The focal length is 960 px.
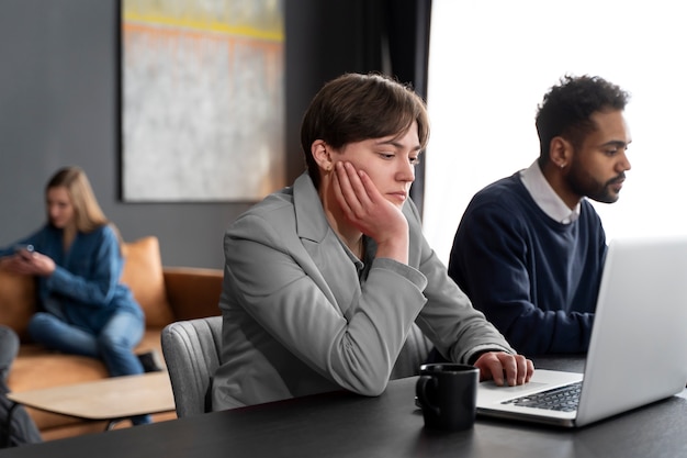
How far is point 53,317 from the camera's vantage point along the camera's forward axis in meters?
4.20

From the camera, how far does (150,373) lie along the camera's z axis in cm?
372

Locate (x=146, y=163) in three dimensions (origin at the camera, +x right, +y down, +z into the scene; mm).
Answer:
(-1043, -349, 5094)

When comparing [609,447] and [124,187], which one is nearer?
[609,447]

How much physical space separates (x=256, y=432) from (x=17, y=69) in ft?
12.8

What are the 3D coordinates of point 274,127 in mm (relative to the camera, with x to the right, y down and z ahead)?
(-398, -585, 5574)

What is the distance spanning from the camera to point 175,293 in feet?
15.6

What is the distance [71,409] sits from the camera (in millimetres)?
2984

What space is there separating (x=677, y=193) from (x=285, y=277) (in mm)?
2994

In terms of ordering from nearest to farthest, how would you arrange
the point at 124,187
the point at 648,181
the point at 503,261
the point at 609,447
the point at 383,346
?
the point at 609,447
the point at 383,346
the point at 503,261
the point at 648,181
the point at 124,187

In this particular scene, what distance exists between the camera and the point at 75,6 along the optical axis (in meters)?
4.91

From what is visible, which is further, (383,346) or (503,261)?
(503,261)

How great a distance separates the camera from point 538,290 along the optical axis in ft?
7.82

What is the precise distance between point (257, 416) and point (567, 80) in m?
1.55

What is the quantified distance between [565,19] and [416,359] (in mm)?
3072

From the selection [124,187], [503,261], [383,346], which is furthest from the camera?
[124,187]

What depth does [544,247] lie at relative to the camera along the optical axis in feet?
7.88

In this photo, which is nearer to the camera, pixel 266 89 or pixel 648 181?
pixel 648 181

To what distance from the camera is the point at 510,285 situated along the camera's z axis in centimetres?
223

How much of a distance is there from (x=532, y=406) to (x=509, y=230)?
3.22ft

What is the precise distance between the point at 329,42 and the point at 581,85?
11.2ft

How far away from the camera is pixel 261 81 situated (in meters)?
5.50

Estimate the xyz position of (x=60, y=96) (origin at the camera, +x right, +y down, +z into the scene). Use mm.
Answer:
(-1428, -671, 4859)
